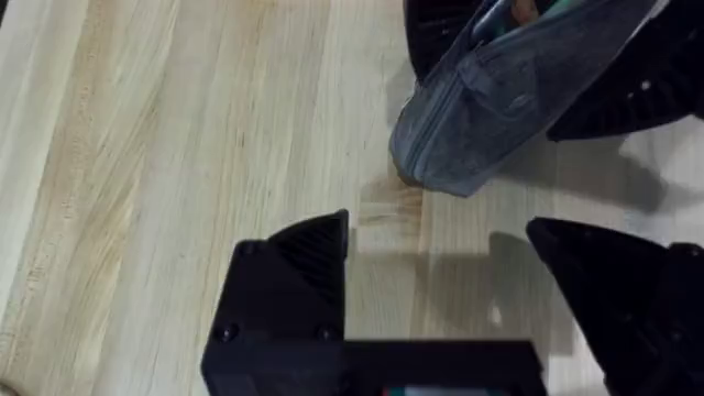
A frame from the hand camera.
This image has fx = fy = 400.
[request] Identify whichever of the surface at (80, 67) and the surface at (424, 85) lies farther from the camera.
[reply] The surface at (80, 67)
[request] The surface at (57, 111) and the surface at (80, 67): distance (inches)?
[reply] 1.7 inches
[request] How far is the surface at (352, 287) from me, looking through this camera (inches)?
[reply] 11.4 inches
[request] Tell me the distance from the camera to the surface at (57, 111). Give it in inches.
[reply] 13.9 inches
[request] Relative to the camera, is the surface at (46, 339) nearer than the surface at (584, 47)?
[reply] No
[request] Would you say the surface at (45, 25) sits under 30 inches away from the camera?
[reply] Yes
